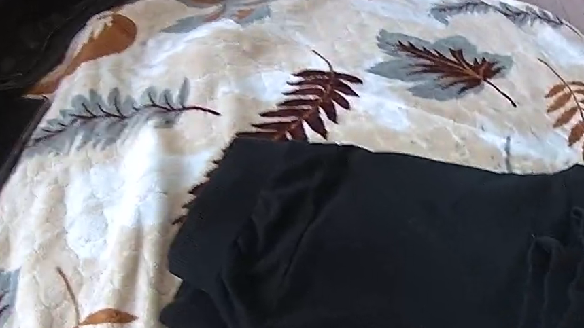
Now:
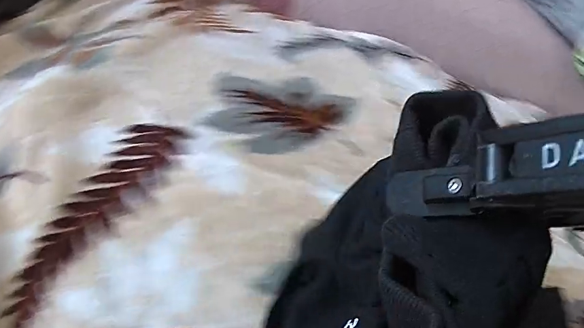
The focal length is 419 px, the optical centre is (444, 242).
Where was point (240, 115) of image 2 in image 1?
[402, 66]
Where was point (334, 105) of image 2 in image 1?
[490, 62]
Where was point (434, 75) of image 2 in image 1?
[578, 40]
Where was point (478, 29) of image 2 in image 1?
out of view
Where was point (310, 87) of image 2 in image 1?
[465, 45]
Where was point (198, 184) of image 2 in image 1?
[368, 121]
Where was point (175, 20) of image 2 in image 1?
out of view
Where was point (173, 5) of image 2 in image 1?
out of view
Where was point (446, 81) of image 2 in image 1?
out of view
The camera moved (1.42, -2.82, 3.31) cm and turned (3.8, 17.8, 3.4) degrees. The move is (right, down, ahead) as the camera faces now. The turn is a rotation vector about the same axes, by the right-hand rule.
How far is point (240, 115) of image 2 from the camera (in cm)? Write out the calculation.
Match in image 1: (402, 66)
Lens distortion: too large to triangulate
Depth by eye ~ 32.3 cm
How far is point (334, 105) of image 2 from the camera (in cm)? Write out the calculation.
Match in image 1: (490, 62)
Lens distortion: too large to triangulate
Depth by eye ~ 39.7 cm
